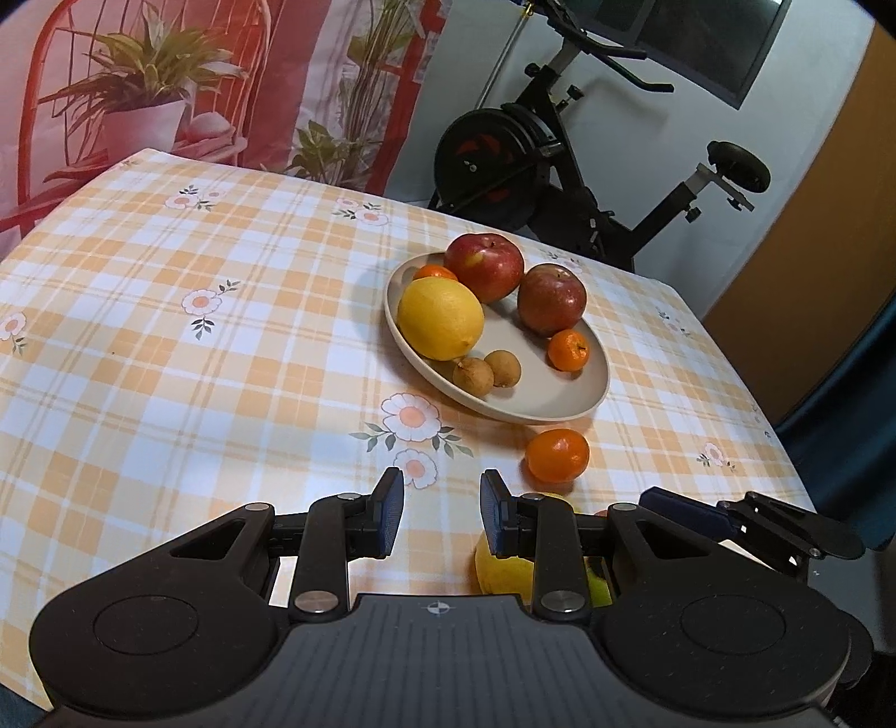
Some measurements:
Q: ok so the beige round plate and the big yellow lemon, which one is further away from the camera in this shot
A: The beige round plate
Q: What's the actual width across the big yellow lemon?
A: Around 62 mm
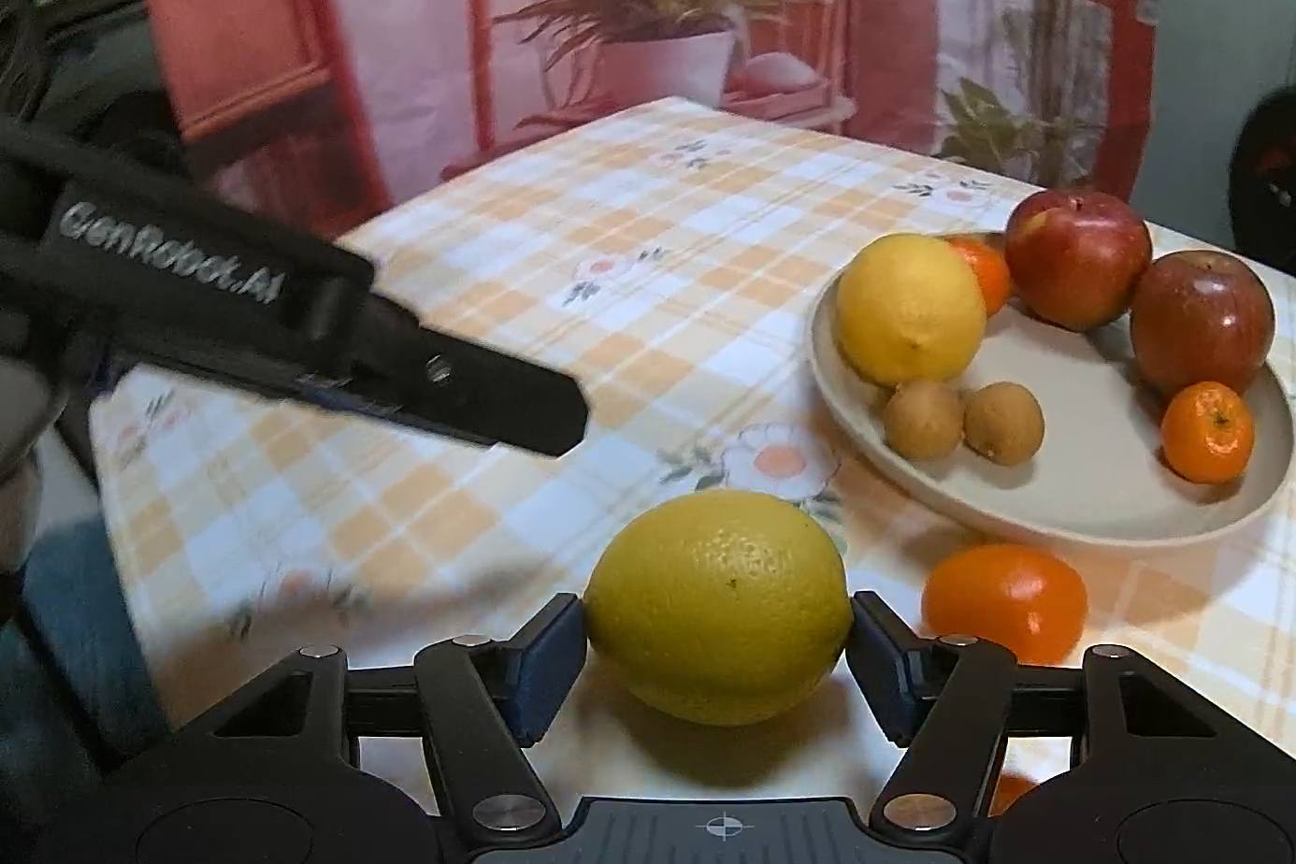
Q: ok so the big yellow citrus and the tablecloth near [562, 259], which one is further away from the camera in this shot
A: The tablecloth
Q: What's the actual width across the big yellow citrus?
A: Around 51 mm
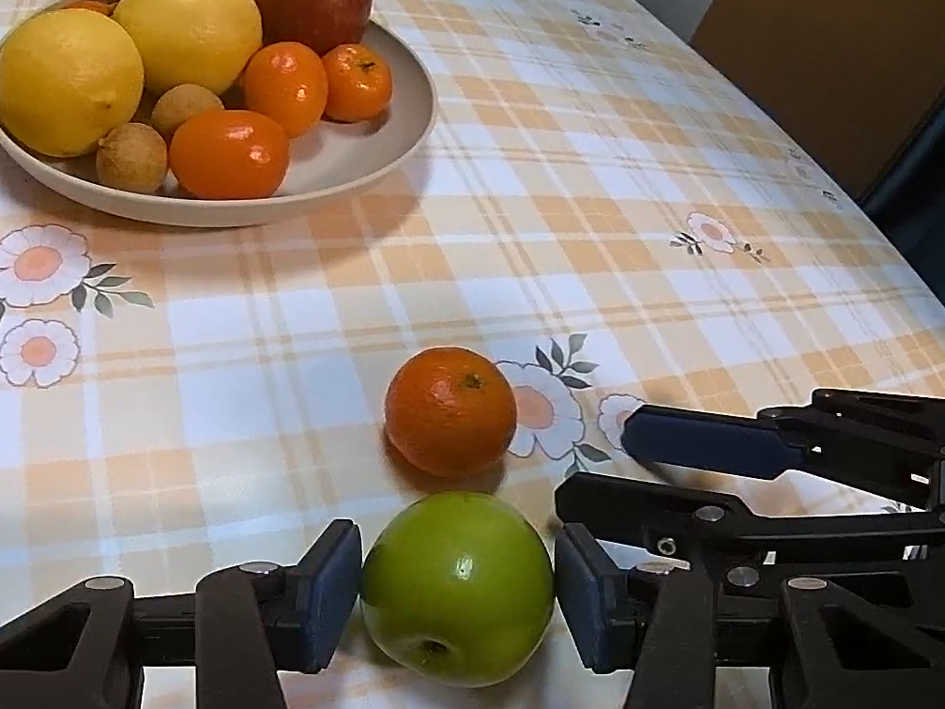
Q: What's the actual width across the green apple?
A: Around 41 mm
